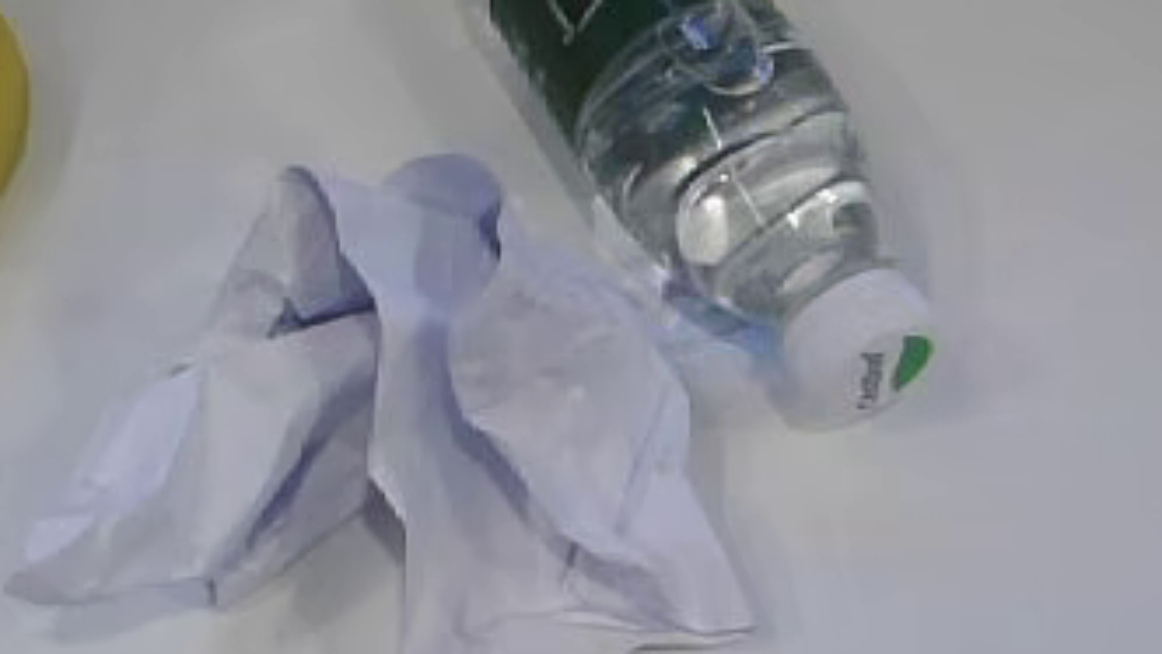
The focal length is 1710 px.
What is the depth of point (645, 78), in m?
0.407
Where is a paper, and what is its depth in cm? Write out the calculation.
Location: (414, 351)
Edge pixels: (203, 347), (630, 652)
Size in pixels = √((630 - 203)² + (652 - 347)²) = 525 px
Physical size ≈ 11.5 cm
Distance from the camera = focal length × physical size / size in pixels = 1710 × 11.5 / 525 = 37.5 cm
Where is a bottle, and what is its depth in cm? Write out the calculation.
Location: (701, 120)
Edge pixels: (602, 199), (810, 51)
Size in pixels = √((810 - 602)² + (199 - 51)²) = 255 px
Physical size ≈ 5.8 cm
Distance from the camera = focal length × physical size / size in pixels = 1710 × 5.8 / 255 = 38.9 cm
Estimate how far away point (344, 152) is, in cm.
47.2
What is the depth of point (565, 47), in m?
0.424
